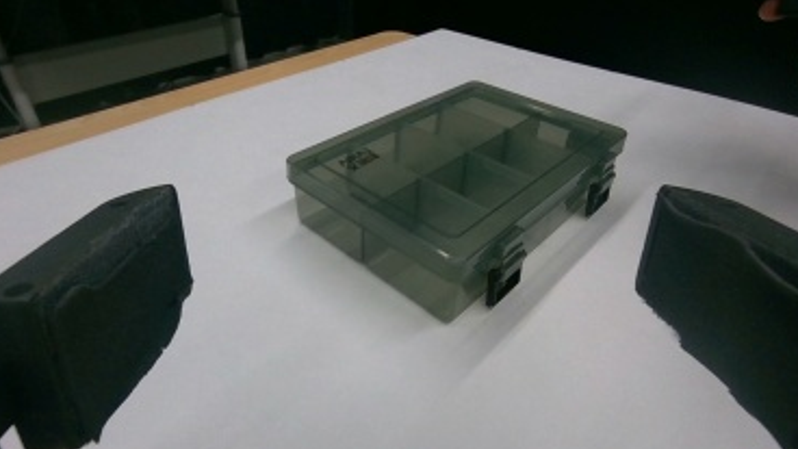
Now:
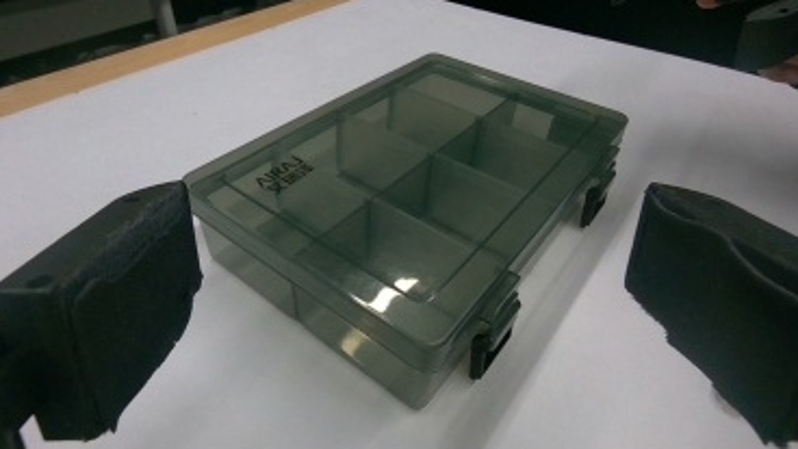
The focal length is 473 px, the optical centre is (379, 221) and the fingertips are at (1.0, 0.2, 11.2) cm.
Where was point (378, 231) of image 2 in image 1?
[424, 198]
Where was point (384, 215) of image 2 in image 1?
[429, 188]
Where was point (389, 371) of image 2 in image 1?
[430, 297]
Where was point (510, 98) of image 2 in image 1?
[533, 116]
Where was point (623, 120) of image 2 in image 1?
[622, 134]
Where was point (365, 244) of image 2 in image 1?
[414, 205]
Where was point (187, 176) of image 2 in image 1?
[289, 158]
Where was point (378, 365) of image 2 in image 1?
[423, 291]
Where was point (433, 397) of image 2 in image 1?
[459, 315]
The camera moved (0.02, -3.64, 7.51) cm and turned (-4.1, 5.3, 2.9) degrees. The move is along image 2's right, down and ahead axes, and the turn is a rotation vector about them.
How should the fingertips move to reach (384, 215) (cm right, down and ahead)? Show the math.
Same point in image 1: (429, 188)
Lens distortion: small
Without the rotation = (429, 188) rotated by (4.1, -5.3, -2.9) degrees = (383, 153)
Shift in y = 153 − 215 = -62 px
Pixels from centre = 153 − 221 = -68 px
Depth = (focal length × move down − pixels from centre × move ahead) / shift = (473 × (-3.64) − (-68) × 7.51) / (-62) = (-1721.72 − (-510.68)) / (-62) = -1211.04 / (-62) = 19.5 cm
Right of the camera = (x − centre x) × depth / focal length = (384 − 379) × 19.5 / 473 = 0.2 cm
Down from the camera = (y − centre y) × depth / focal length = (215 − 221) × 19.5 / 473 = -0.2 cm
Offset = (right, down, depth) − fingertips = (0.2, -0.2, 19.5) − (1.0, 0.2, 11.2) = (-0.8, -0.4, 8.3) cm
If I closed now, would that point be between the fingertips? no
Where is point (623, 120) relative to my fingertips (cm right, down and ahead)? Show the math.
Same point in image 1: (622, 134)
Lens distortion: small
Without the rotation = (622, 134) rotated by (4.1, -5.3, -2.9) degrees = (567, 92)
Shift in x = 567 − 623 = -56 px
Pixels from centre = 567 − 379 = 188 px
Depth = (focal length × move right − pixels from centre × move ahead) / shift = (473 × 0.02 − 188 × 7.51) / (-56) = (9.46 − 1411.88) / (-56) = -1402.42 / (-56) = 25.0 cm
Right of the camera = (x − centre x) × depth / focal length = (623 − 379) × 25.0 / 473 = 12.9 cm
Down from the camera = (y − centre y) × depth / focal length = (120 − 221) × 25.0 / 473 = -5.3 cm
Offset = (right, down, depth) − fingertips = (12.9, -5.3, 25.0) − (1.0, 0.2, 11.2) = (11.9, -5.5, 13.8) cm
If I closed now, would that point be between the fingertips? no
